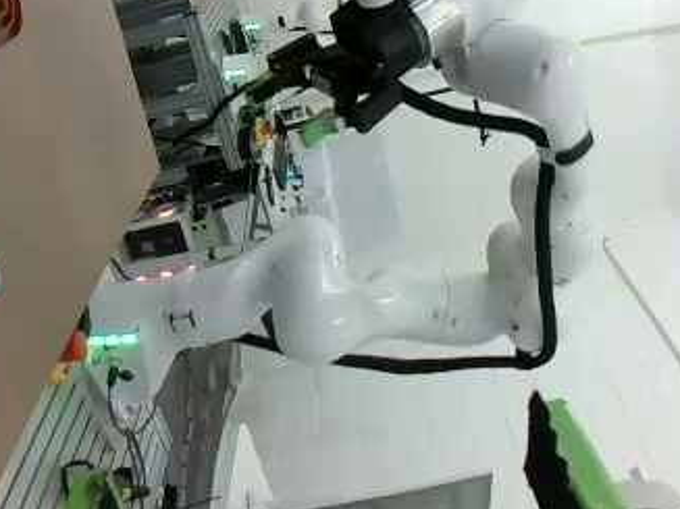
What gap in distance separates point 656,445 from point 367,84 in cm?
269.3

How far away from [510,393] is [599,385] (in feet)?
1.35

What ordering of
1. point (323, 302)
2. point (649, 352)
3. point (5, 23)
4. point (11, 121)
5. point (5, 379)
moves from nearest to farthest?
point (5, 23), point (5, 379), point (11, 121), point (323, 302), point (649, 352)

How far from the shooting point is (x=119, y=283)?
1059 millimetres

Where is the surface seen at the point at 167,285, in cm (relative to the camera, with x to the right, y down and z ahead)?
(-24.9, 4.5, 106.4)

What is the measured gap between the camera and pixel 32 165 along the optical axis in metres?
0.70

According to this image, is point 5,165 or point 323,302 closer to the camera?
point 5,165

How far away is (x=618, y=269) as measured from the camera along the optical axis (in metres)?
3.80

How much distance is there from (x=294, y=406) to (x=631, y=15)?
2.63m

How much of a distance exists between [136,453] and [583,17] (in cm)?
332.9

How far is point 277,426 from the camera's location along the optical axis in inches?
137.38

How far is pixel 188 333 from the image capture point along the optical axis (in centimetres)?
107.1

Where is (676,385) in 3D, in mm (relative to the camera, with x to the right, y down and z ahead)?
(1503, 576, 3082)

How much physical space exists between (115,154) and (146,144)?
0.548ft

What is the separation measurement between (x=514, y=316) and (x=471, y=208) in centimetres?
301.1

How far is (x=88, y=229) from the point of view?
0.84 metres

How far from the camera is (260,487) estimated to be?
151.8 centimetres

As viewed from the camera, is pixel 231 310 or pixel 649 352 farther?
pixel 649 352

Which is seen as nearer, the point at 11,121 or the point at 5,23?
the point at 5,23

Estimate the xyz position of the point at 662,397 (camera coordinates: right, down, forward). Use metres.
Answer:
(1.419, 0.622, 3.053)

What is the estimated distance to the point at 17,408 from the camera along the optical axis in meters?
0.61

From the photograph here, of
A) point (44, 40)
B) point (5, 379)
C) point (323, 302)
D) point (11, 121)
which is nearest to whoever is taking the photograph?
point (5, 379)

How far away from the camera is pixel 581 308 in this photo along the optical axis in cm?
363.5
